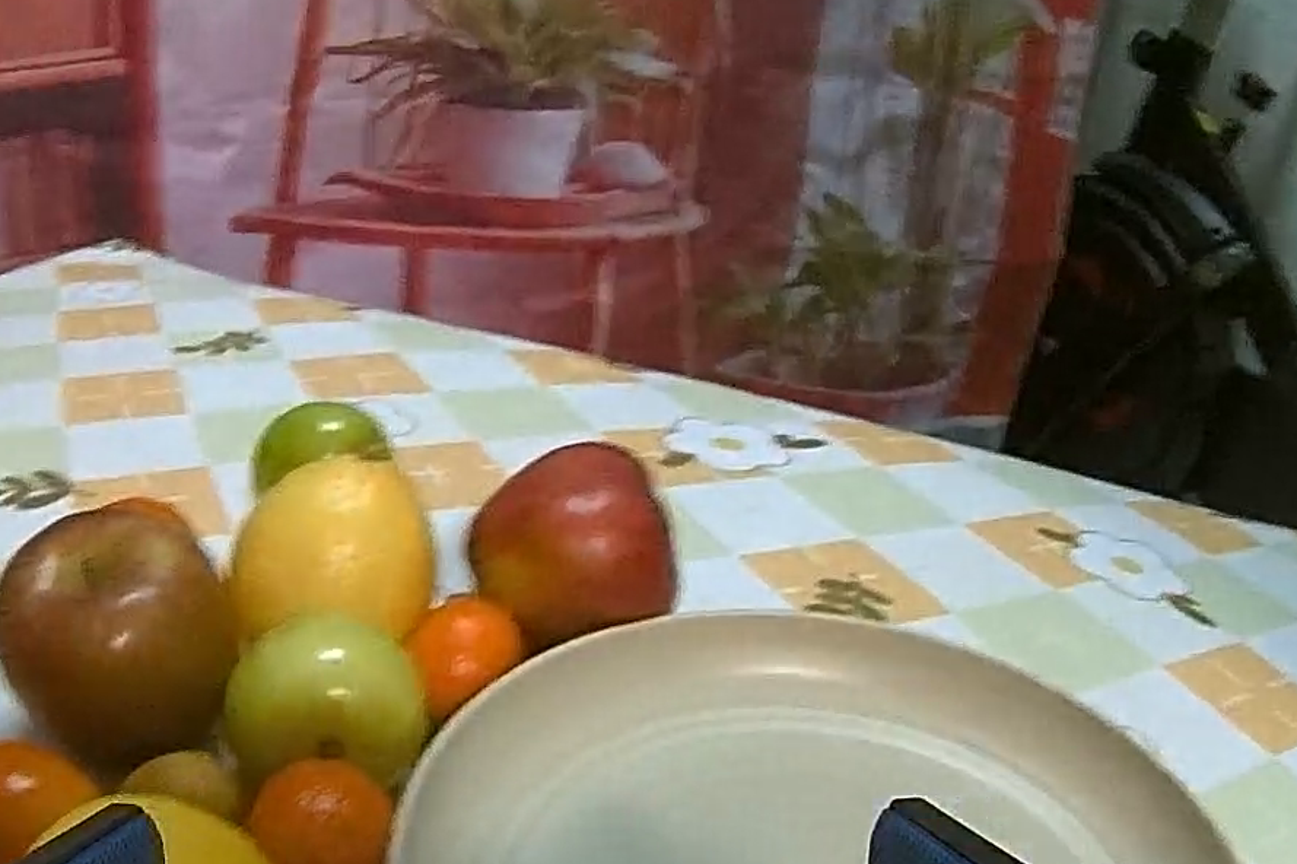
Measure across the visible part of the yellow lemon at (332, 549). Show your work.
Real size ≈ 5.2 cm
Edge pixels: (233, 552), (434, 546)
Size in pixels = √((434 - 233)² + (552 - 546)²) = 201 px
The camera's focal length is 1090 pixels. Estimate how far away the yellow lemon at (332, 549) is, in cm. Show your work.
Distance from the camera = focal length × real size / size in pixels = 1090 × 5.2 / 201 = 28.2 cm
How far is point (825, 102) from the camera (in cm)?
102.0
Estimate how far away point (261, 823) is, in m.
0.21
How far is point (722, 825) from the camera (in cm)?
25.0
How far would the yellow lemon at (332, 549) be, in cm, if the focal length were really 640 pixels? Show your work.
Distance from the camera = focal length × real size / size in pixels = 640 × 5.2 / 201 = 16.6 cm
